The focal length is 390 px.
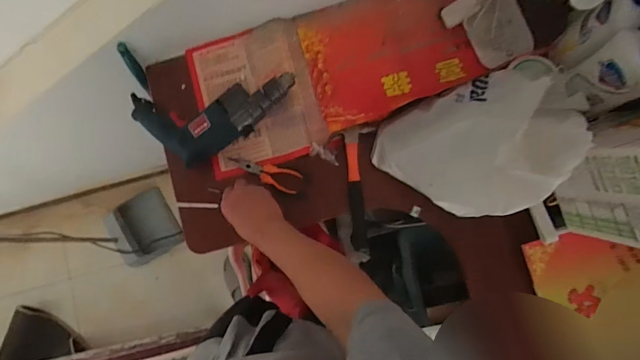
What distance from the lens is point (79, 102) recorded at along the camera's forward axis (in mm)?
1440

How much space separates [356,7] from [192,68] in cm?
35.5

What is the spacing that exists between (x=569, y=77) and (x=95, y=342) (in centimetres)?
166.0

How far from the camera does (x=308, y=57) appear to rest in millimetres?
786

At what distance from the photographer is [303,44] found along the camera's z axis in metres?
0.788

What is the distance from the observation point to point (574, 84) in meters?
0.685

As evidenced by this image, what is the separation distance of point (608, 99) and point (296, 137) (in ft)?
1.709

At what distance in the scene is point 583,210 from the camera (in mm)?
634

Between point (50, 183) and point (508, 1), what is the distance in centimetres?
161.4

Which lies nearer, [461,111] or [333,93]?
[461,111]

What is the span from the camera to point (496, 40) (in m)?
0.760

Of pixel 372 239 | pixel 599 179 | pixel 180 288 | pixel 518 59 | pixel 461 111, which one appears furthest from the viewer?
pixel 180 288

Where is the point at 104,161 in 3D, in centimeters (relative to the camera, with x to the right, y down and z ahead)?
(-88.2, -7.7, 156.3)

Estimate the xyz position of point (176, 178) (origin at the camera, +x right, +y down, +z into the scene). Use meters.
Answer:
(-0.282, -0.002, 0.757)

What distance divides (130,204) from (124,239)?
135mm

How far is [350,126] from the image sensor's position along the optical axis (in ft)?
2.400

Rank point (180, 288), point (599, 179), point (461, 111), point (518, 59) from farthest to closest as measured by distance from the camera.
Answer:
point (180, 288), point (518, 59), point (461, 111), point (599, 179)

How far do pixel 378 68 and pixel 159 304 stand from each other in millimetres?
1201

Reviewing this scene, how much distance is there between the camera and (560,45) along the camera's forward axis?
2.520 ft

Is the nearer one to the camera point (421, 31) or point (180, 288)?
point (421, 31)

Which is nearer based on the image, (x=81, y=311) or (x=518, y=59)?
(x=518, y=59)

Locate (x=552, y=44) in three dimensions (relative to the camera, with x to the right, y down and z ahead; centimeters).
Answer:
(45.3, -26.5, 80.3)

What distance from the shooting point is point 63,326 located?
143.0 cm
